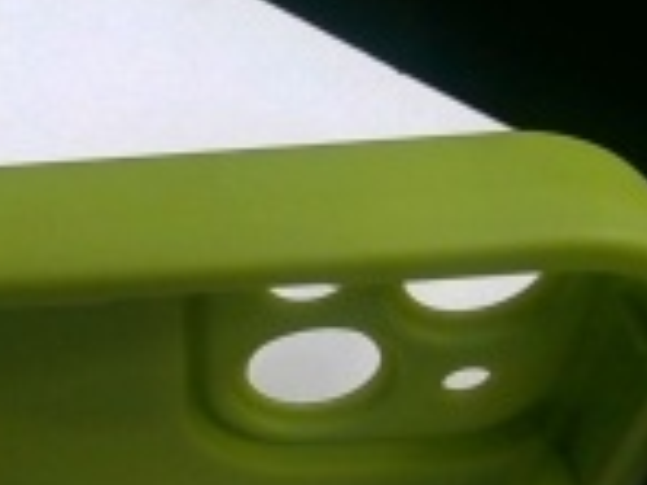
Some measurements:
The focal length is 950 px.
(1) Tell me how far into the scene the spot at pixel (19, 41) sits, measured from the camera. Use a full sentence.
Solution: In camera coordinates, the spot at pixel (19, 41) has a depth of 37.6 centimetres.
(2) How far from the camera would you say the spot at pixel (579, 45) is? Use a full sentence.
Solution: From the lens, the spot at pixel (579, 45) is about 85.1 centimetres away.
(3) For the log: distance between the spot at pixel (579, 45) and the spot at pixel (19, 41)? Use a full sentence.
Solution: The spot at pixel (579, 45) and the spot at pixel (19, 41) are 58.5 centimetres apart.
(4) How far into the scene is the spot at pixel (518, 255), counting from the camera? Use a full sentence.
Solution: The spot at pixel (518, 255) sits 7.1 centimetres from the camera.
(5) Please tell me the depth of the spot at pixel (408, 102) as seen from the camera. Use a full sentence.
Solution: From where the picture was taken, the spot at pixel (408, 102) is about 45.8 centimetres away.
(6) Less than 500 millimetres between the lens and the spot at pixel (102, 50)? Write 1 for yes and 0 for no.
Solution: 1
